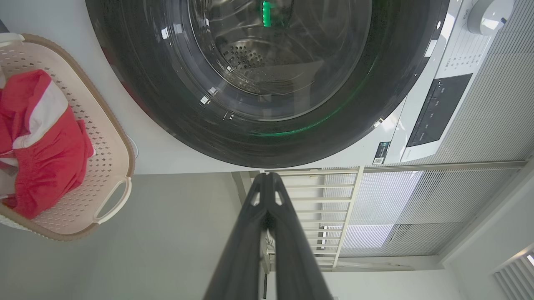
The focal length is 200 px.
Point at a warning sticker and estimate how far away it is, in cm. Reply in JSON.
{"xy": [381, 154], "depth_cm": 40.5}
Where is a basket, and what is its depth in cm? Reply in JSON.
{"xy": [65, 222], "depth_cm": 35.9}
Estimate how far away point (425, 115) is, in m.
0.349
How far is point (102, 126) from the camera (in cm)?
39.9
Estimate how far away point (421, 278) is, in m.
2.372
